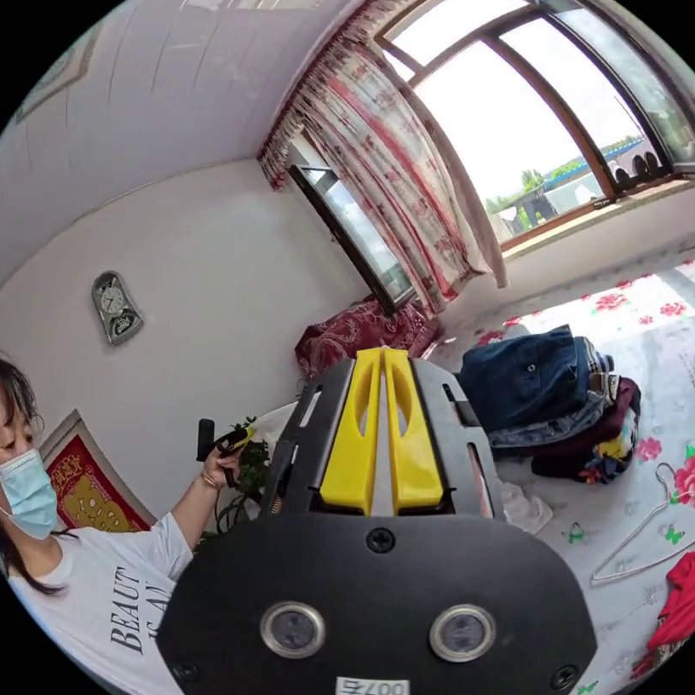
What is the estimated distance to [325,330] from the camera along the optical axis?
1.489 m

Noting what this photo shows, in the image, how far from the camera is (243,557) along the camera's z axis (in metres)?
0.039

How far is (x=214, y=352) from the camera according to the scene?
132.0 cm

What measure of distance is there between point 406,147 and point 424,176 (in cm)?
21.7

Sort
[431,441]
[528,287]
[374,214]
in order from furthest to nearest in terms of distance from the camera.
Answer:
[374,214] → [528,287] → [431,441]

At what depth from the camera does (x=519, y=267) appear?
1.076m

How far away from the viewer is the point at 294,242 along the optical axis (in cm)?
176.2

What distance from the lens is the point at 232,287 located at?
1462 millimetres

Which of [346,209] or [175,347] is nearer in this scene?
[175,347]

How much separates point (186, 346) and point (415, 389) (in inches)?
59.42

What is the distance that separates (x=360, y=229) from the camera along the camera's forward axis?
1579mm

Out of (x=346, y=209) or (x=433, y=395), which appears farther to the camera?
(x=346, y=209)

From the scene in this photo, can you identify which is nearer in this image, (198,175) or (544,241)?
(544,241)

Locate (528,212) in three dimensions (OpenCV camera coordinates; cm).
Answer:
(107.9, -84.6, 106.8)

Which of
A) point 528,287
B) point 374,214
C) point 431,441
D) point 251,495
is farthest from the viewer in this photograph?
point 374,214

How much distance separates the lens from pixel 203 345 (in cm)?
129.9

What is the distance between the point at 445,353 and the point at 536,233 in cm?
90.6

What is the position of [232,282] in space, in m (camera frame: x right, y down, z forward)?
(-0.762, -0.430, 1.473)

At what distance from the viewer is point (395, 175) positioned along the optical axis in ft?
4.053

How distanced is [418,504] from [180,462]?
4.944 ft

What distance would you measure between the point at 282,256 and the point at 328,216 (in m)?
0.485

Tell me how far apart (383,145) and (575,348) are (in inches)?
60.22

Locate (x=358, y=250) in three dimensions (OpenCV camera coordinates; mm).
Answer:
(58, -593, 1410)
